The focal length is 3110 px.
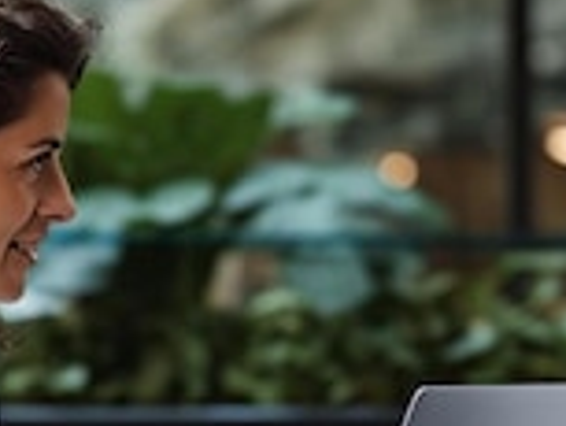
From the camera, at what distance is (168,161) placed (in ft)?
20.3

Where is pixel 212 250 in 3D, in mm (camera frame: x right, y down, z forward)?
(-133, 70, 5874)

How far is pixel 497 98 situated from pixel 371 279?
222 centimetres

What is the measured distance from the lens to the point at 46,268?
585 centimetres

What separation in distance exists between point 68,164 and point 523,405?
381cm

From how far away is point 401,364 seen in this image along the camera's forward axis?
5.85m

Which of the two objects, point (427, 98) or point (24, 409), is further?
point (427, 98)

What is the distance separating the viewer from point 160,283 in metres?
5.88

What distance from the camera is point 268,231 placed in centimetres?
596

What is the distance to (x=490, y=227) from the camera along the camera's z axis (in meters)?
7.99

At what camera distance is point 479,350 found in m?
5.84

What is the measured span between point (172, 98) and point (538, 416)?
3.88m

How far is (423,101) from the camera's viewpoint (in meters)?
8.14

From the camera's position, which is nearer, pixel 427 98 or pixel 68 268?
pixel 68 268

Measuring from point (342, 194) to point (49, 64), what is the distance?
3398mm

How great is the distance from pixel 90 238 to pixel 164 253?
0.15m

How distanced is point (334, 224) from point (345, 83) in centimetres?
206

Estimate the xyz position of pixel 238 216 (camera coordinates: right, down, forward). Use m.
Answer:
(-0.09, 0.01, 6.07)

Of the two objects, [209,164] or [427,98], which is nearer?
[209,164]

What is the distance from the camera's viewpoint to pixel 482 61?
817 centimetres

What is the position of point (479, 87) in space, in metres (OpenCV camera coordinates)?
(0.51, -0.33, 8.14)
